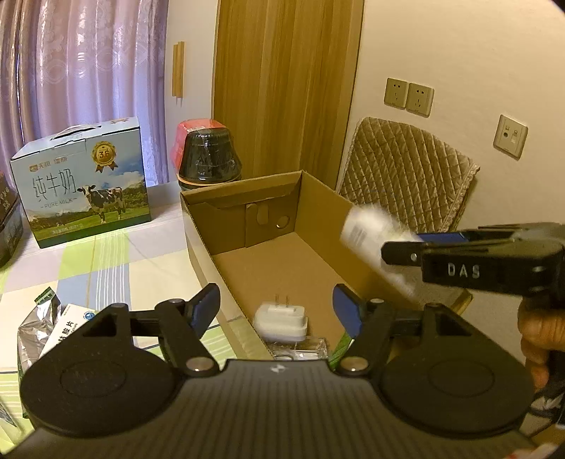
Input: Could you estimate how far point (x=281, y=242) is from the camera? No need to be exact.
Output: Somewhere near 49 centimetres.
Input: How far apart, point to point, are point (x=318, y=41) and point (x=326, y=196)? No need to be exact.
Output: The distance is about 57 centimetres.
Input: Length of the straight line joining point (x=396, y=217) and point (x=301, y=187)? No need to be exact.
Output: I get 42 centimetres.
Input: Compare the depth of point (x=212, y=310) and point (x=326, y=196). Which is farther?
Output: Point (x=326, y=196), it's more distant.
